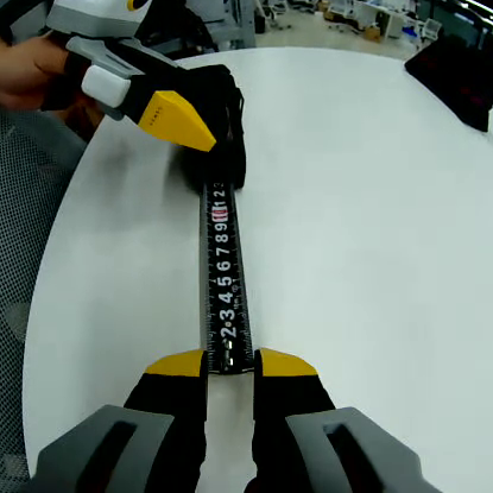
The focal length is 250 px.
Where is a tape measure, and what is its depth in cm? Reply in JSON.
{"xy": [226, 314], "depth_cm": 12.0}
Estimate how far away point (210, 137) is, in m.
0.162
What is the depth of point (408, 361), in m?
0.112
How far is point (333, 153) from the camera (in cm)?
21.6
